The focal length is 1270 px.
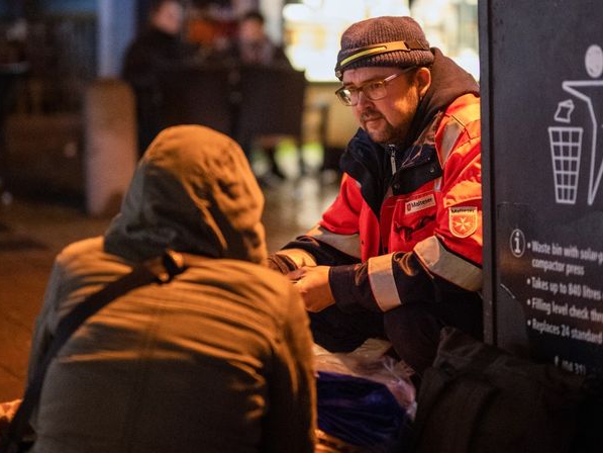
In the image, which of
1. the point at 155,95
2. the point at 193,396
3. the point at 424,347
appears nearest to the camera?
the point at 193,396

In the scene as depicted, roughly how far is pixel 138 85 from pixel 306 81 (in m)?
1.64

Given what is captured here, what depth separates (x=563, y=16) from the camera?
3.32 metres

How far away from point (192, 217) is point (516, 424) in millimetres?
1133

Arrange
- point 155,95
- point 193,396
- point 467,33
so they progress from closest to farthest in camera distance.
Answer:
point 193,396
point 155,95
point 467,33

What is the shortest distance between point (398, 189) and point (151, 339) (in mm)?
1684

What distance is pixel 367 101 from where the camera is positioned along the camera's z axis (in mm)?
4130

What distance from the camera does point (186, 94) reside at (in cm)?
1154

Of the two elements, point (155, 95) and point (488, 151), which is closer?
point (488, 151)

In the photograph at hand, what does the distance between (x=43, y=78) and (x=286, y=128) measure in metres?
9.60

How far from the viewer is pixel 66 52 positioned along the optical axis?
21.2m

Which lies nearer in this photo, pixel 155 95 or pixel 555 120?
pixel 555 120

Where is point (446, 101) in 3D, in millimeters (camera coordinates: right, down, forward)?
(468, -401, 4072)

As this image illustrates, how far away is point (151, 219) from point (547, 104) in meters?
1.25

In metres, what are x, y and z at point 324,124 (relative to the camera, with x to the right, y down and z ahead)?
(0.24, -1.05, 13.16)

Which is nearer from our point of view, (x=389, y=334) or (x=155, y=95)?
(x=389, y=334)

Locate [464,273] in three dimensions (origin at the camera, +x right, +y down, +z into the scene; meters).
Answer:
(0.49, 0.14, 3.83)

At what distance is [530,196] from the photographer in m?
3.48

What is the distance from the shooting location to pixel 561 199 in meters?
3.36

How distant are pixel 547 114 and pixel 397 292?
2.64ft

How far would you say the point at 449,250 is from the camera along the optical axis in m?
3.81

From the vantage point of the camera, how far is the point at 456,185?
3849mm

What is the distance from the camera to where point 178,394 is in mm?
2594
